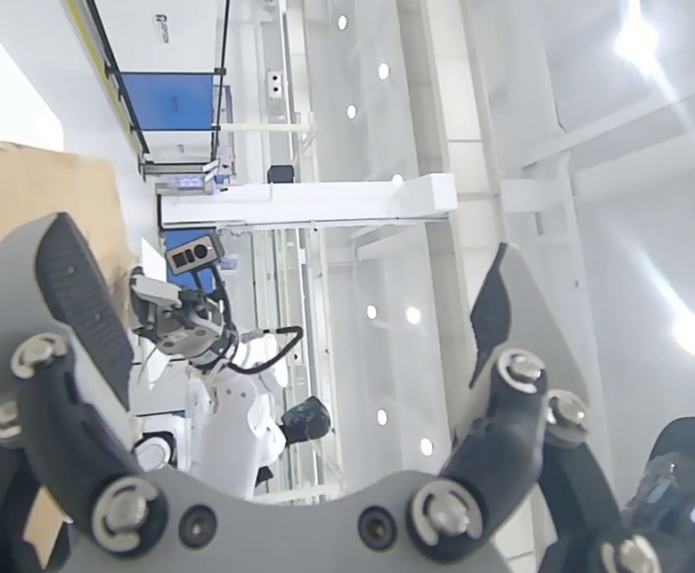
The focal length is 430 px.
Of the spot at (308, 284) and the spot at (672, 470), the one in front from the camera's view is the spot at (672, 470).
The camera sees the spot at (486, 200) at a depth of 222.4in.
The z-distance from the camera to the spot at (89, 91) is 117.4in.
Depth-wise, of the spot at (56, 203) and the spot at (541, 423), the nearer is the spot at (541, 423).
